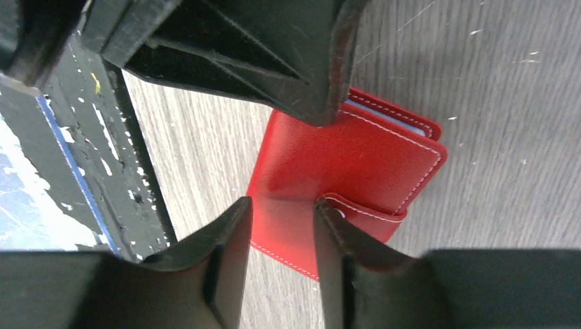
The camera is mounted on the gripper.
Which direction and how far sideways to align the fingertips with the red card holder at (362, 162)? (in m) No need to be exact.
0.03 m right
